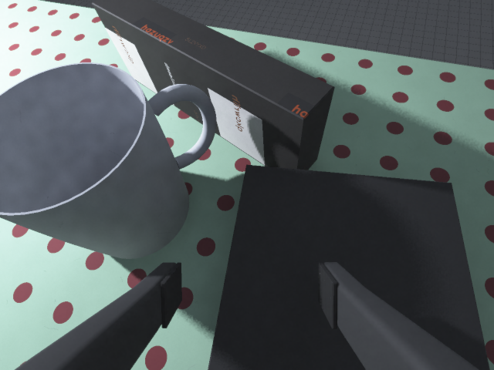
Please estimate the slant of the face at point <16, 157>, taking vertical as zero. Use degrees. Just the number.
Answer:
2
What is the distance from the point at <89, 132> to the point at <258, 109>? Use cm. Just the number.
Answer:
13
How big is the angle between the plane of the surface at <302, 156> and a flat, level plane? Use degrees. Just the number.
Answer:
90
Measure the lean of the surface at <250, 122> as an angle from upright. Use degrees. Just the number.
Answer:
0
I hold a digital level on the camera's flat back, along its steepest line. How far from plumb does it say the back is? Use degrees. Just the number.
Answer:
61
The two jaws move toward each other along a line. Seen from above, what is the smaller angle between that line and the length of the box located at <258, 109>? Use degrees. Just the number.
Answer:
40
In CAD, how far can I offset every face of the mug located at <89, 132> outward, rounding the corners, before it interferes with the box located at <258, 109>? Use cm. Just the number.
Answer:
1
